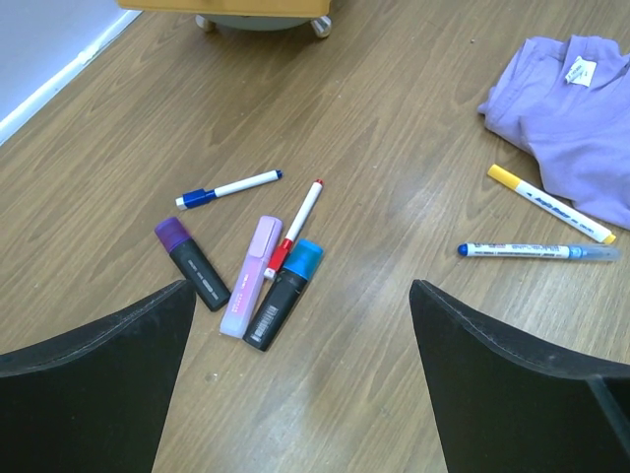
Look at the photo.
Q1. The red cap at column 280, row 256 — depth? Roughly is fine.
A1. 36cm.

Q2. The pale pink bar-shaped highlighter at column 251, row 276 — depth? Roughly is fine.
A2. 36cm.

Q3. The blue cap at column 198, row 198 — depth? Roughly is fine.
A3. 40cm.

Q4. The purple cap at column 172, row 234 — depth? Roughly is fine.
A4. 38cm.

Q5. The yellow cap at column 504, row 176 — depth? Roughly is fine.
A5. 37cm.

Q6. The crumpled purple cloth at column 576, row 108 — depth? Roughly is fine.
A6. 37cm.

